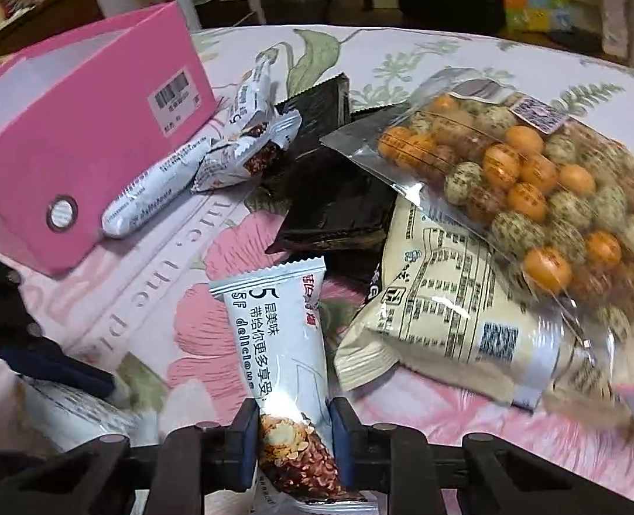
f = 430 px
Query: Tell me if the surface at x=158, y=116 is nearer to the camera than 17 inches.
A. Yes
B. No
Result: A. Yes
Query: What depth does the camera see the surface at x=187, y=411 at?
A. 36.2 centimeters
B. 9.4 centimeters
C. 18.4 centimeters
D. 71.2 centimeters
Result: C. 18.4 centimeters
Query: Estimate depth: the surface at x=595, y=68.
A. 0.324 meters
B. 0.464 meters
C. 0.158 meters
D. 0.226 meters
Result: A. 0.324 meters
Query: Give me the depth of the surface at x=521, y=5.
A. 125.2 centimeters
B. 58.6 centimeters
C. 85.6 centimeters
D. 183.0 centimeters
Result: A. 125.2 centimeters
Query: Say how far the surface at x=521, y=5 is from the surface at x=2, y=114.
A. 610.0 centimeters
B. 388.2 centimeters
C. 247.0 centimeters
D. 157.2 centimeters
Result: D. 157.2 centimeters
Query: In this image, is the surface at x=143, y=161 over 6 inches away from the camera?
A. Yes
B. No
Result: A. Yes
